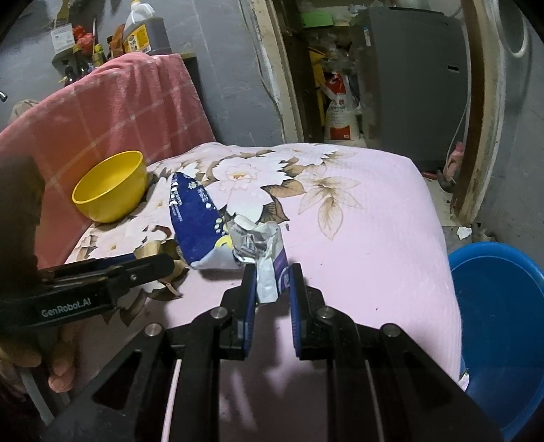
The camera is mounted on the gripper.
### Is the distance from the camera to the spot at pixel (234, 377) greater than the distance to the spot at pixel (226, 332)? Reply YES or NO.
YES

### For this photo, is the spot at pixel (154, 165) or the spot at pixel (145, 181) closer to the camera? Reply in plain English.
The spot at pixel (145, 181) is nearer.

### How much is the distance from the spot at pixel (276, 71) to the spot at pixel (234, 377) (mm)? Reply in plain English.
The distance is about 641 mm.

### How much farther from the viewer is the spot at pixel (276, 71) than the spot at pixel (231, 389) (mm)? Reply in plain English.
405 mm farther.

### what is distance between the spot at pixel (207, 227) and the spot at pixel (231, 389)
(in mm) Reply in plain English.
My estimate is 130 mm.

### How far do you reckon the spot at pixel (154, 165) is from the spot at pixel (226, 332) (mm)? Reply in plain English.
Around 385 mm.

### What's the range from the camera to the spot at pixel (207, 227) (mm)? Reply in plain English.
It's 180 mm away.

